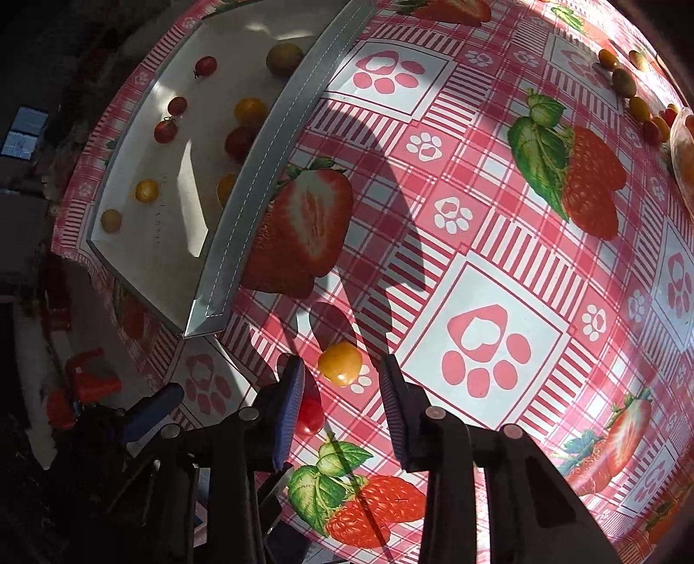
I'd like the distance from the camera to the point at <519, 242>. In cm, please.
From the viewpoint of this photo, the point at <519, 242> is 10.8 centimeters away.
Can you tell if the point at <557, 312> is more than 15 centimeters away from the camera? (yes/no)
No
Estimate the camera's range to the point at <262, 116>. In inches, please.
The point at <262, 116> sits 5.7 inches from the camera.
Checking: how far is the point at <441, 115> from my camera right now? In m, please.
From the lens, the point at <441, 115> is about 0.119 meters away.
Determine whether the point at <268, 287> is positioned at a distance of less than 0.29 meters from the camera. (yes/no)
Yes
